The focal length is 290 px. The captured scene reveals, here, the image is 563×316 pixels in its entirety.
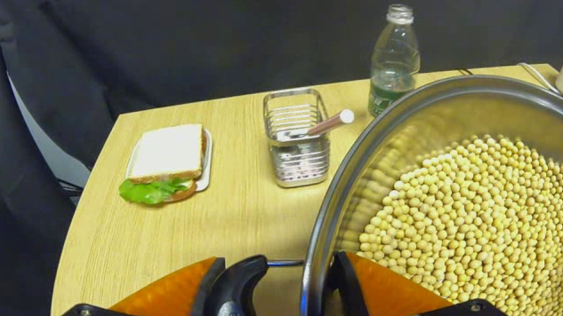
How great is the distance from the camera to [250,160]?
1.344 ft

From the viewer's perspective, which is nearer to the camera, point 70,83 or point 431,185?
point 431,185

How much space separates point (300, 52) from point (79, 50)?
0.53 m

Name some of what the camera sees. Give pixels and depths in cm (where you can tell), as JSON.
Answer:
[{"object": "round stainless steel pot", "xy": [462, 189], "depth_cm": 18.3}, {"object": "wire mesh basket", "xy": [297, 140]}, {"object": "plate", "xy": [205, 177], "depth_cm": 38.2}]

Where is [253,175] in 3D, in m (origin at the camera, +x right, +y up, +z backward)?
(-0.039, -0.028, -0.390)

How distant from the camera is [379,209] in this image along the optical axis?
18.7 centimetres

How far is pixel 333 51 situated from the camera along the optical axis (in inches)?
21.58

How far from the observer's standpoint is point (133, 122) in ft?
1.70

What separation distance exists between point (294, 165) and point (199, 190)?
0.14 metres

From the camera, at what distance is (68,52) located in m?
0.50

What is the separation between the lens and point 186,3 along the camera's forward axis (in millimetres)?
432

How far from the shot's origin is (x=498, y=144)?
0.638ft

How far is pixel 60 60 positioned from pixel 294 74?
58.1cm

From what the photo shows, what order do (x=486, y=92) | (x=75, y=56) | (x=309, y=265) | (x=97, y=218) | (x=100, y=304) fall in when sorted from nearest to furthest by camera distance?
1. (x=309, y=265)
2. (x=486, y=92)
3. (x=100, y=304)
4. (x=97, y=218)
5. (x=75, y=56)

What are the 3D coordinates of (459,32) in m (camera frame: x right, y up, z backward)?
(0.423, 0.315, -0.507)

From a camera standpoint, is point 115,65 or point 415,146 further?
point 115,65

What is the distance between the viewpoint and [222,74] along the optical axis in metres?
0.58

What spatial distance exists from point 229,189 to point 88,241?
0.23 metres
